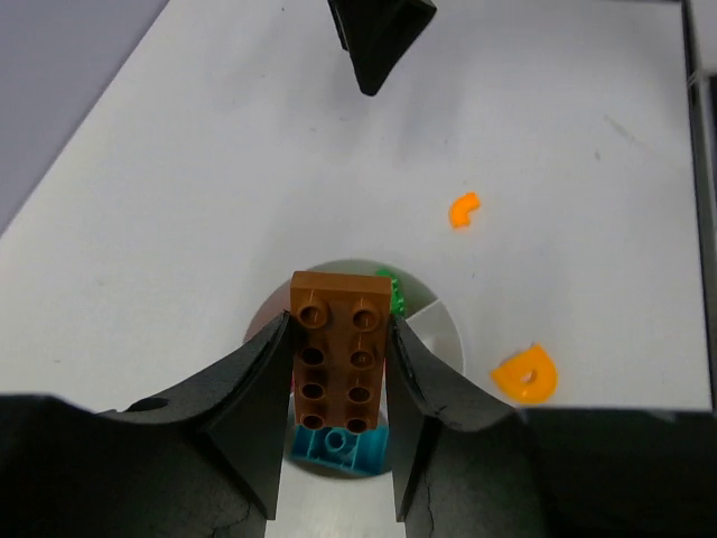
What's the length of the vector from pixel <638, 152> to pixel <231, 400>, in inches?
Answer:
20.1 inches
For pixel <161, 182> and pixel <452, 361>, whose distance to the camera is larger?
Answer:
pixel <161, 182>
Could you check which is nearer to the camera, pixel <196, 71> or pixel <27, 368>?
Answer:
pixel <27, 368>
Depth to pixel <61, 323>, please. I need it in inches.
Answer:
16.5 inches
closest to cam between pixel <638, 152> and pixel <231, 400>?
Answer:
pixel <231, 400>
